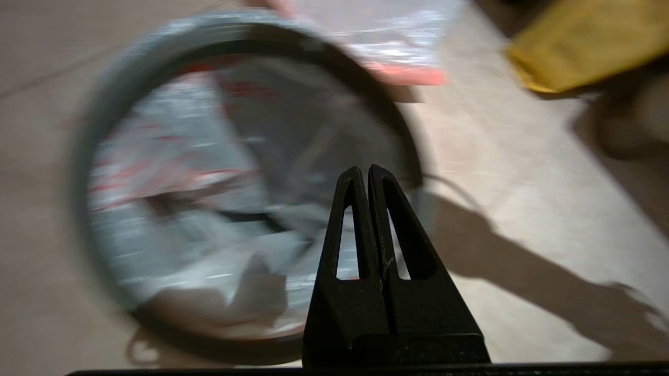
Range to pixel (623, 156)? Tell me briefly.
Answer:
In camera coordinates, pixel (623, 156) has a depth of 73.2cm.
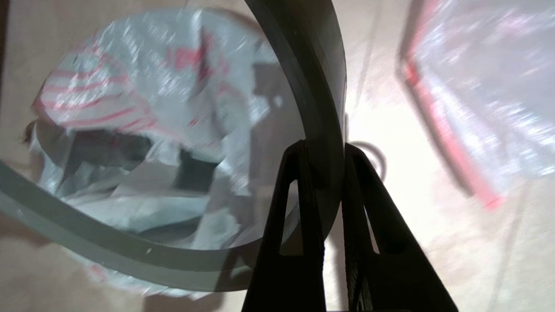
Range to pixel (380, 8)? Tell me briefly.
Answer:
In camera coordinates, pixel (380, 8) has a depth of 53.1cm.
